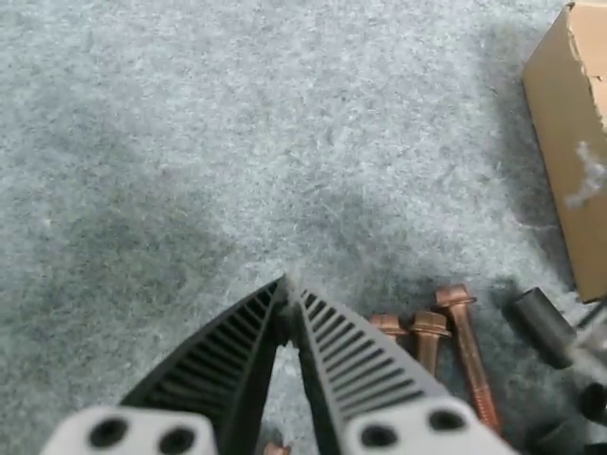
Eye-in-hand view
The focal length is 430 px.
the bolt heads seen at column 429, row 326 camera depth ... 19 cm.
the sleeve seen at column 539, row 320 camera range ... 19 cm.
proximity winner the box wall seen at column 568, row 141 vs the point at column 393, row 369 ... The point at column 393, row 369.
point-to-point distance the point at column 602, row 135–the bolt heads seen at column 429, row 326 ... 12 cm.
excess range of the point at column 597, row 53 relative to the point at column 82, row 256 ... 4 cm.
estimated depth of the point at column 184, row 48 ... 26 cm.
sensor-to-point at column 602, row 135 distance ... 20 cm.
